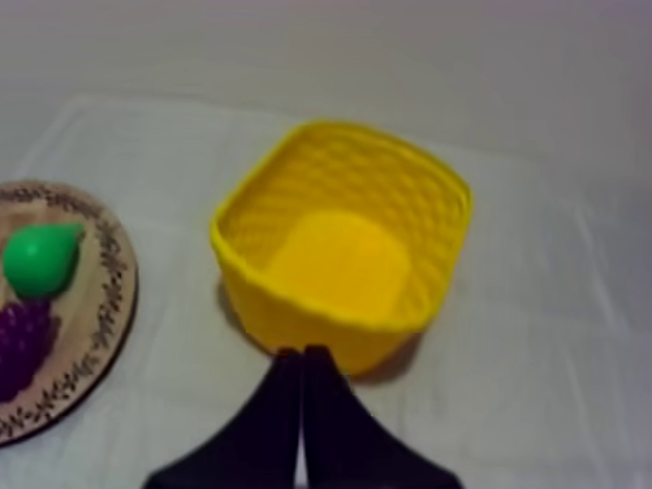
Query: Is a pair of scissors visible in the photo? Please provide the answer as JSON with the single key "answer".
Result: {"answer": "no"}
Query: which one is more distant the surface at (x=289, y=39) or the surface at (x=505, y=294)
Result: surface at (x=289, y=39)
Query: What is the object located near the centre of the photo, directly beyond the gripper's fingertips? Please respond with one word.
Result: Basket
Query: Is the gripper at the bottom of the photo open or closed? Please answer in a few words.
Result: The gripper is closed.
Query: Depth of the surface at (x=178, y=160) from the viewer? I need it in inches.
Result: 22.4
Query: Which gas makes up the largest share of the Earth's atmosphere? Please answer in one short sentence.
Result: Nitrogen makes up the largest share of the Earth's atmosphere.
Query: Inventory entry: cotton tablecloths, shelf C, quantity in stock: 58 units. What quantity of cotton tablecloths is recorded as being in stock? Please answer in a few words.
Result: 58 units
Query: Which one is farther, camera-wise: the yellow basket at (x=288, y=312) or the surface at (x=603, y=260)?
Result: surface at (x=603, y=260)
